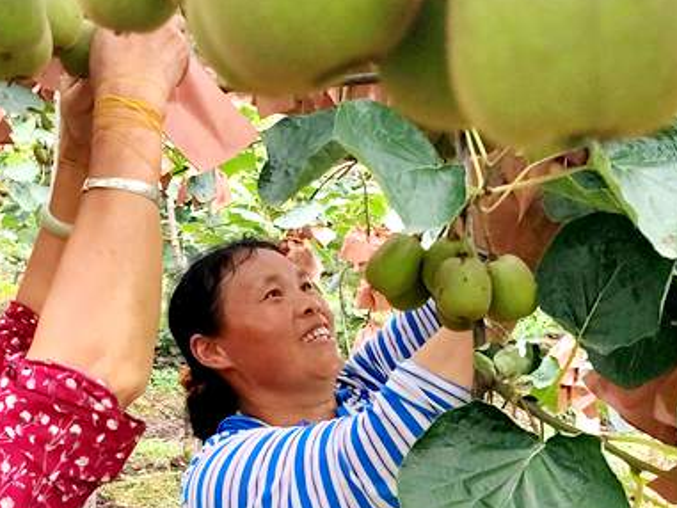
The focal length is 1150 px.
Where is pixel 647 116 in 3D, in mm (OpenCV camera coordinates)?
(86, -38, 320)

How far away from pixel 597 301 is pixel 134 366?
505 millimetres

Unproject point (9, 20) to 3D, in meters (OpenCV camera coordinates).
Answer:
(-0.20, -0.14, 0.69)

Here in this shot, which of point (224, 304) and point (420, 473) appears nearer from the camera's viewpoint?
point (420, 473)

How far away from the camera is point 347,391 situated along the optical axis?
202cm

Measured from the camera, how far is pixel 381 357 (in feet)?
6.55

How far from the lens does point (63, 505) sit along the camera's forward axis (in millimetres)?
1148

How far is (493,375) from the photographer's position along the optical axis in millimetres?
1053

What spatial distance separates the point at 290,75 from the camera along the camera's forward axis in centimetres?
34

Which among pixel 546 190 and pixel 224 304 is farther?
pixel 224 304

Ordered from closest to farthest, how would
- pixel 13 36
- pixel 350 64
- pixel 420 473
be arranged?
pixel 350 64 < pixel 13 36 < pixel 420 473

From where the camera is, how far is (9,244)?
8550mm

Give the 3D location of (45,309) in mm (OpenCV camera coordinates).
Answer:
(-299, 57, 1168)

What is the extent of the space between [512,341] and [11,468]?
702 millimetres

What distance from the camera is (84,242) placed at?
115cm

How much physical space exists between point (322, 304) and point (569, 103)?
166 cm

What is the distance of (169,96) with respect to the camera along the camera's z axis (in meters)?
1.12

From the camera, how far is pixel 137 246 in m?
1.15

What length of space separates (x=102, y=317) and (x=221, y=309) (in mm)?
803

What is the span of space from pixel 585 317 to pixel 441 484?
0.18 metres

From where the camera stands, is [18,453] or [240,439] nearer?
[18,453]

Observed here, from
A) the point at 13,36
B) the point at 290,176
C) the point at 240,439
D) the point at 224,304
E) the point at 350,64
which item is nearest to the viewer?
the point at 350,64

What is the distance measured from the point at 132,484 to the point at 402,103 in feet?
17.1
